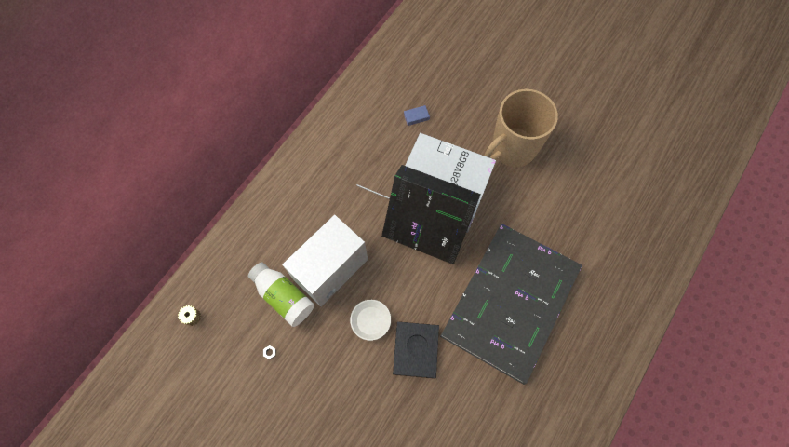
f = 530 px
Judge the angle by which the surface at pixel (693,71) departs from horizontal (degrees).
0
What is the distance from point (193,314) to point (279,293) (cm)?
13.3
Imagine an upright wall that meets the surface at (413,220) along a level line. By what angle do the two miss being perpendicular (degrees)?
64
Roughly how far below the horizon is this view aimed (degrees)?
70
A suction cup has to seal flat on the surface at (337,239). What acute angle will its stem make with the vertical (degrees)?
0
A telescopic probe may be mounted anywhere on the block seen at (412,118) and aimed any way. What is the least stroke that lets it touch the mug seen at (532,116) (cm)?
11.1
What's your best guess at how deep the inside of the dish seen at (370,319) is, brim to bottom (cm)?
0.9
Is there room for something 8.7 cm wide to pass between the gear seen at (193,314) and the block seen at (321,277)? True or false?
True
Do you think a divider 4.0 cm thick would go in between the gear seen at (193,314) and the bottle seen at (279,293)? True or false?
True
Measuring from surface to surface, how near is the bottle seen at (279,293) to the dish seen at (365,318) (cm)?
5.6
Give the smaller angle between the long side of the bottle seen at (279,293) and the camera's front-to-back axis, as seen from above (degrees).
47
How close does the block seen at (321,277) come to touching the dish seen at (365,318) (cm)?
4.0
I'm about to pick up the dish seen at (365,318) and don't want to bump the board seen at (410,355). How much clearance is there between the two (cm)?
0.9
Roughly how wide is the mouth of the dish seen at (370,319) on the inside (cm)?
5.6
